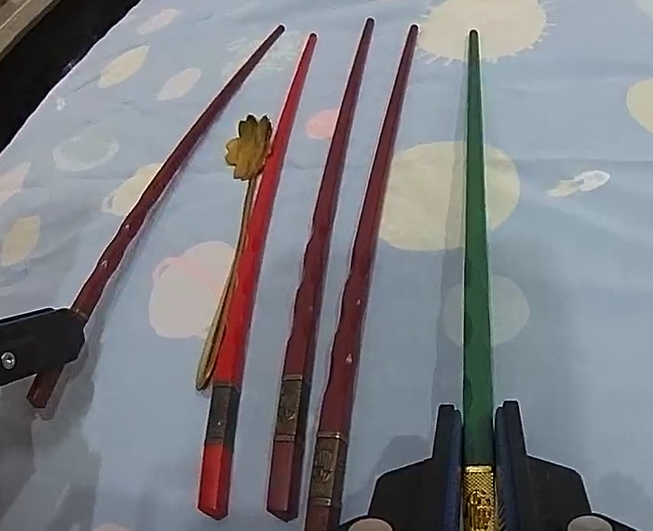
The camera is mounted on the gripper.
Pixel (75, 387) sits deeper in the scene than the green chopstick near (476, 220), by 1.5in.
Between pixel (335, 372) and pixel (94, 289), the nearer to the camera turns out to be pixel (335, 372).
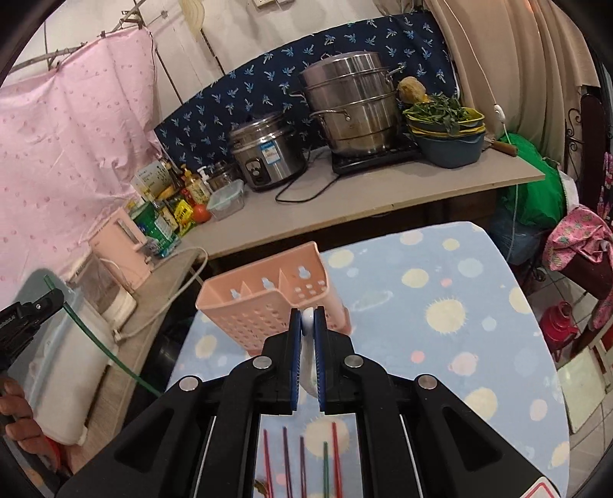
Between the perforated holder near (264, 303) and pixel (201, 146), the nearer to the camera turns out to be the perforated holder near (264, 303).
